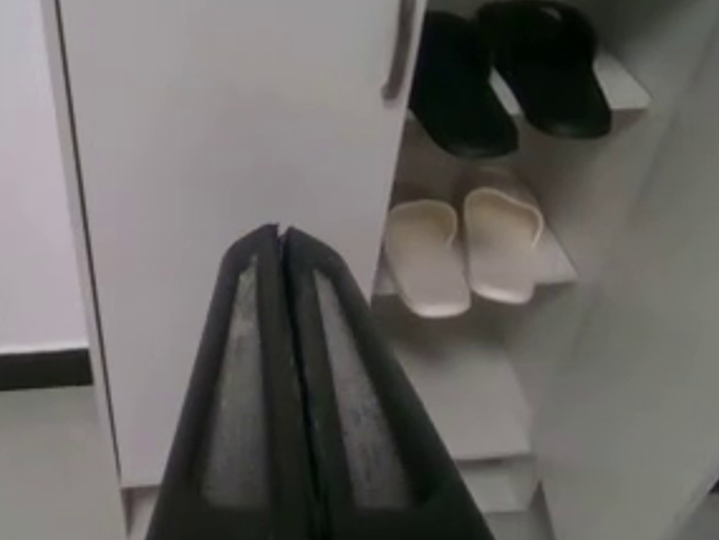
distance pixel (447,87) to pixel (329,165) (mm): 139
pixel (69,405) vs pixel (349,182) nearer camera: pixel (349,182)
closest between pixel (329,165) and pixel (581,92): pixel (329,165)
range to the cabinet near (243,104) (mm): 571
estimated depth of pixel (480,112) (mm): 686
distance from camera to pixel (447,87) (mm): 702
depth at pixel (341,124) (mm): 607
